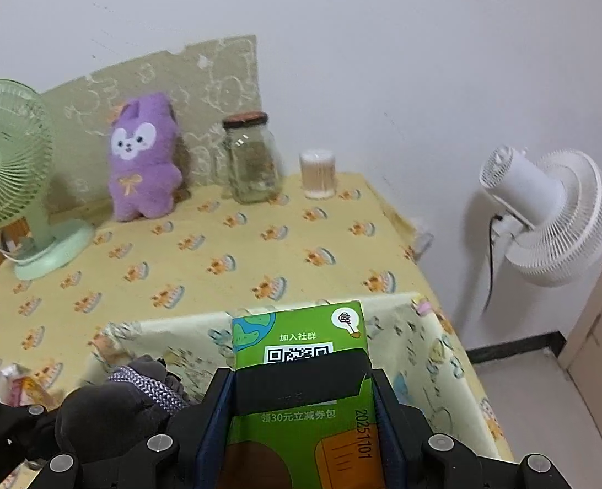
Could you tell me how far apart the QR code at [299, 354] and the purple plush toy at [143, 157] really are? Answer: Around 51 cm.
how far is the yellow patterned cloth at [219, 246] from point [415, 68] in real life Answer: Around 48 cm.
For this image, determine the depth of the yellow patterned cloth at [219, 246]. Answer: Around 44 cm.
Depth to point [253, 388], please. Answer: Around 10 cm.
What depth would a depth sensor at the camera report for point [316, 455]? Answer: Around 8 cm.
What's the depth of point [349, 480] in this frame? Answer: Around 8 cm.
